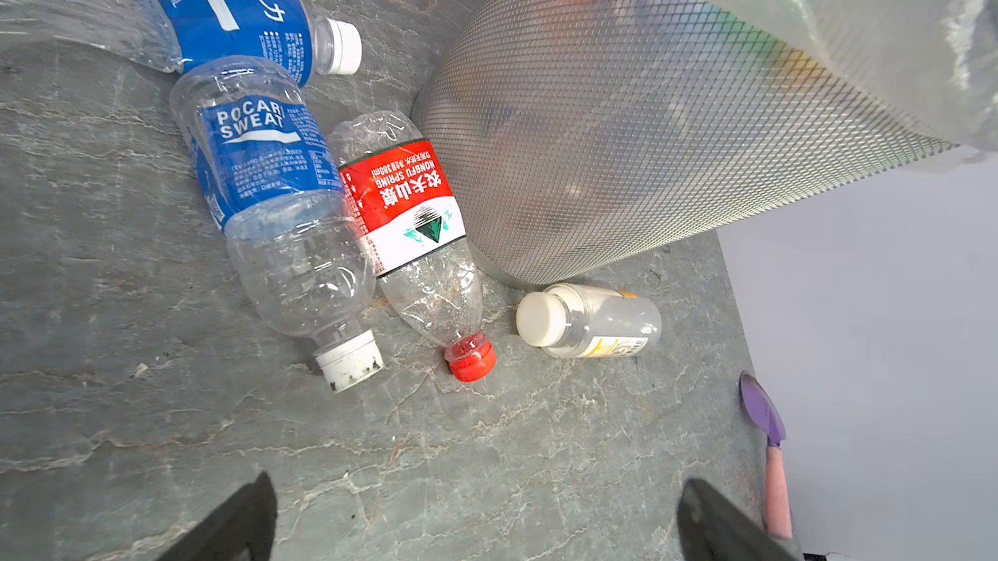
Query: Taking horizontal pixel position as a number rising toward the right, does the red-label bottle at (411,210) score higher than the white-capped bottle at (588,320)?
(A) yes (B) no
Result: (B) no
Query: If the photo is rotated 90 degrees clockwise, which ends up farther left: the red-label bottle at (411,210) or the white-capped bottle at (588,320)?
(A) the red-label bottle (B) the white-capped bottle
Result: (B) the white-capped bottle
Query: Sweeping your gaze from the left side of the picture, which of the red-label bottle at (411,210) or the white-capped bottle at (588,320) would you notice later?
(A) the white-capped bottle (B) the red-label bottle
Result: (A) the white-capped bottle
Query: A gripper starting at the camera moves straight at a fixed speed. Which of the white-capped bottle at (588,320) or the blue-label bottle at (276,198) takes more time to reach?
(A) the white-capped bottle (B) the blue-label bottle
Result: (A) the white-capped bottle
